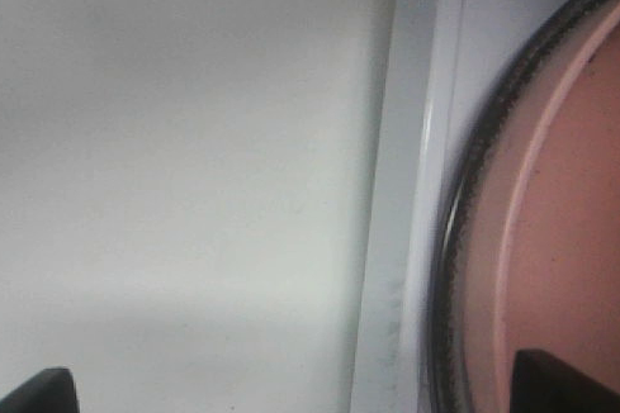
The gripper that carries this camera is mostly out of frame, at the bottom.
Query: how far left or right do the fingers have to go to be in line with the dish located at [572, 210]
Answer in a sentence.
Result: The horizontal offset in the image from the tool tip to the dish located at [572, 210] is 8.8 cm to the right.
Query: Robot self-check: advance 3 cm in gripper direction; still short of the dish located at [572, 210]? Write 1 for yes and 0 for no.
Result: 1
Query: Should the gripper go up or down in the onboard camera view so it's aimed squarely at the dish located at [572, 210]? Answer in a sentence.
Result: Per the wrist feed, pointing the jaws at the dish located at [572, 210] needs a move up.
